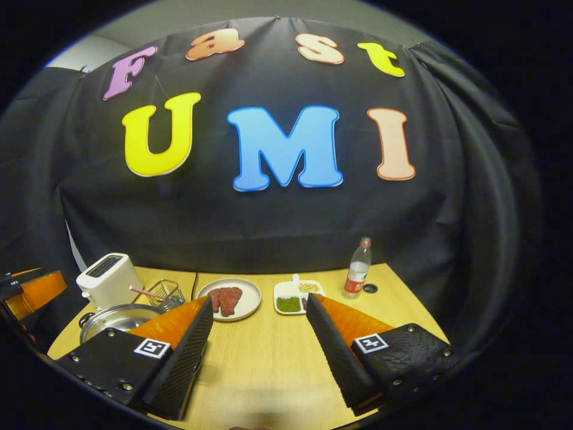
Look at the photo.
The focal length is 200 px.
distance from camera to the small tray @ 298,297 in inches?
Estimated at 21.7 inches.
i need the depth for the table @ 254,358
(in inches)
That's 12.9 inches.
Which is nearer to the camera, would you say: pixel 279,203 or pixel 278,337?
Pixel 278,337 is in front.
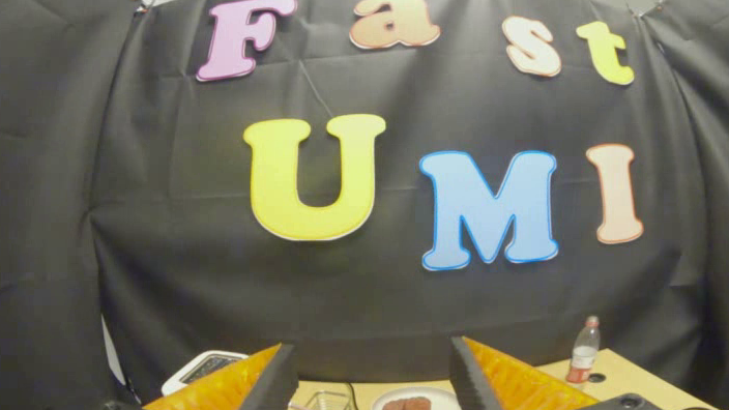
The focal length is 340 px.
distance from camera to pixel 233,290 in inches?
Estimated at 31.5 inches.
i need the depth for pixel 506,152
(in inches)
That's 33.1 inches.
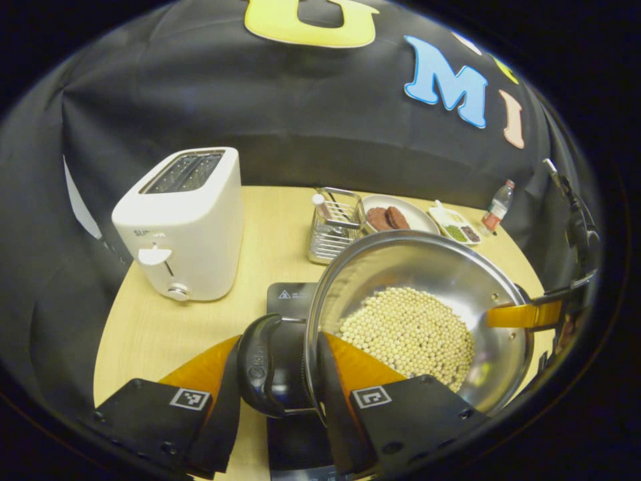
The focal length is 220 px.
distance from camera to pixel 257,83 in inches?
Estimated at 14.4 inches.
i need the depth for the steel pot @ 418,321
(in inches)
That's 8.5 inches.
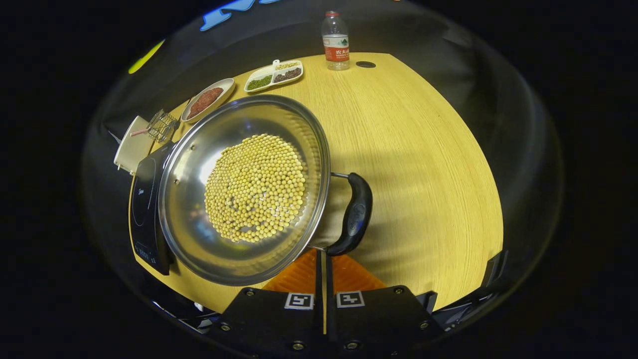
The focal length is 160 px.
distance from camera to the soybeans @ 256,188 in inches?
Estimated at 7.9 inches.
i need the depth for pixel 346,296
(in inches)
That's 2.4 inches.
